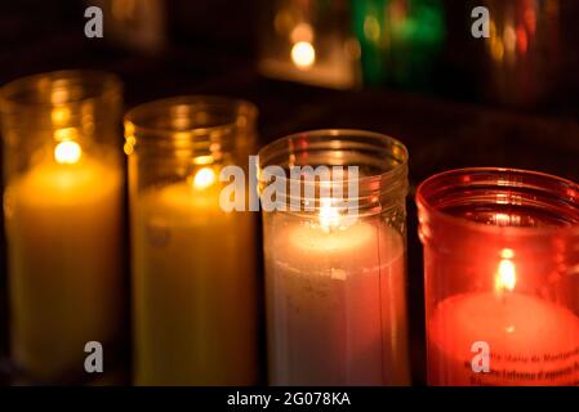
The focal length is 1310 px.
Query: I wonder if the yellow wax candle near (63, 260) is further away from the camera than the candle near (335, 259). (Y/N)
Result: Y
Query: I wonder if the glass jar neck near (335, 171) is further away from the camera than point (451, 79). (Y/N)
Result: N
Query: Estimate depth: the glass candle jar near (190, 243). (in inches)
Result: 24.8 in
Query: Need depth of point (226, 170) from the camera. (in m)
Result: 0.637 m
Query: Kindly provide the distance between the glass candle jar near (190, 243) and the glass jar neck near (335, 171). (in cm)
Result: 8.0 cm
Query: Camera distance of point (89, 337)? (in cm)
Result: 69.6 cm
